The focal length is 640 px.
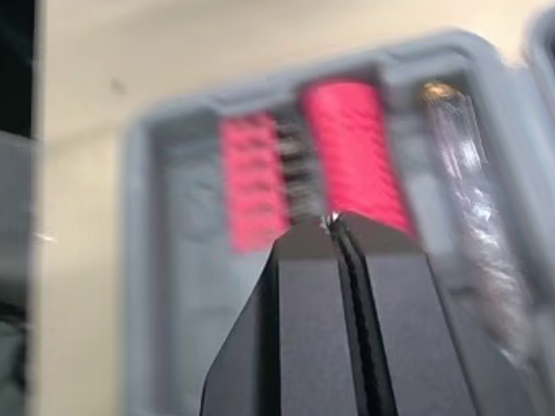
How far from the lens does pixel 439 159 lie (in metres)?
0.19

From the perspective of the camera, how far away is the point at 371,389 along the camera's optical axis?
0.207 ft

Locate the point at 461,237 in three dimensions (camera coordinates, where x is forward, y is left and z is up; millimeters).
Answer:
(177, -50, -8)

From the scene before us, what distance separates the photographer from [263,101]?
20.4 centimetres

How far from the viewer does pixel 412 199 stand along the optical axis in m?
0.19

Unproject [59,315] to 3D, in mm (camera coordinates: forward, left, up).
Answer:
(219, 74, -36)

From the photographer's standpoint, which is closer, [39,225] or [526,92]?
[526,92]

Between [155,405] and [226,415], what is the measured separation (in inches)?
4.49

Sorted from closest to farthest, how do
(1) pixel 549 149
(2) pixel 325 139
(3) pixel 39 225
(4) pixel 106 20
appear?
(1) pixel 549 149 < (2) pixel 325 139 < (3) pixel 39 225 < (4) pixel 106 20

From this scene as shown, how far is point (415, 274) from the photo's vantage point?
7.3cm

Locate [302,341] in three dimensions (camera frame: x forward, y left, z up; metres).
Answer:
(0.066, -0.003, -0.013)

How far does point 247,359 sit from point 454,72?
148mm

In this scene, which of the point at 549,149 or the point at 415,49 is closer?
the point at 549,149

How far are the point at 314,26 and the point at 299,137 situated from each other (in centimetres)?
6.9

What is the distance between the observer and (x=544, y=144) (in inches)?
6.84

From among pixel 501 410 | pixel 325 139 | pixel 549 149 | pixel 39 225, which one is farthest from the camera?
pixel 39 225

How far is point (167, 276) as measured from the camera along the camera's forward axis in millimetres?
197

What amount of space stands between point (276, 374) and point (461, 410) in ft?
0.06

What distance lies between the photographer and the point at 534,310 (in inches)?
6.31

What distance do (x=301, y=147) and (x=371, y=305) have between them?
13.4cm

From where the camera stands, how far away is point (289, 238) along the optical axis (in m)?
0.08

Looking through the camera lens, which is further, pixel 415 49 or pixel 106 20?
pixel 106 20

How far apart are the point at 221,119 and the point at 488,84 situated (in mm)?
83
